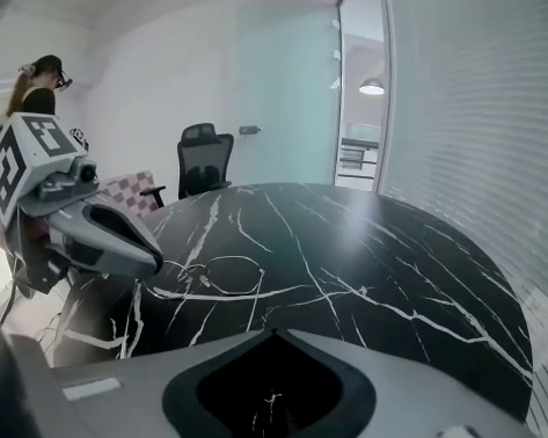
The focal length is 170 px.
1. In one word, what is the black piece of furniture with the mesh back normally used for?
Sitting
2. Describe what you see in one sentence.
A dark table with white marble-like veins fills much of a white-walled room, with a black office chair and a frosted glass panel behind it, and another gripper device with black-and-white markers on the left near a person in a cap.
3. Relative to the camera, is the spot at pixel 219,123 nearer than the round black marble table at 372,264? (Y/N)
N
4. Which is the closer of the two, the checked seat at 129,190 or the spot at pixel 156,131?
checked seat at 129,190
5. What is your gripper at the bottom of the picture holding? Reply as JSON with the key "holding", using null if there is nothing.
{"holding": null}
